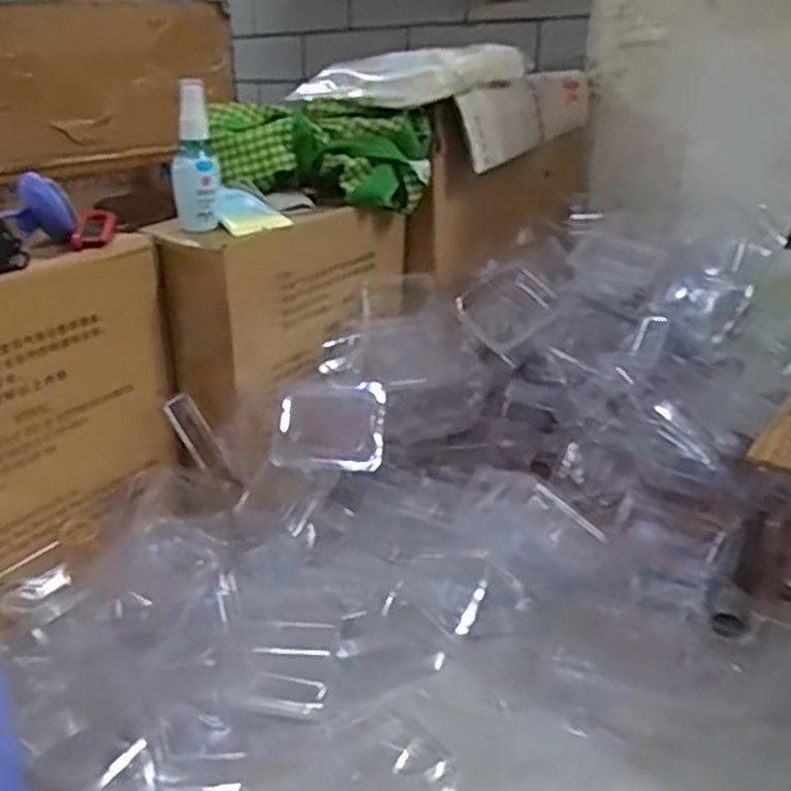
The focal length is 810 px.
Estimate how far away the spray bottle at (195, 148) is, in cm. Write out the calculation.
Edge pixels: (181, 79), (204, 232)
Physical span ~ 13.0 cm
Apparent span = sqrt((204 - 181)**2 + (232 - 79)**2) = 155 px
Distance from the camera = focal length * physical span / apparent span = 810 * 13.0 / 155 = 67.9 cm
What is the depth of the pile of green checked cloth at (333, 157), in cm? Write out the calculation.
Edge pixels: (211, 142), (429, 163)
Physical span ~ 20.9 cm
Apparent span = sqrt((429 - 211)**2 + (163 - 142)**2) = 219 px
Distance from the camera = focal length * physical span / apparent span = 810 * 20.9 / 219 = 77.3 cm
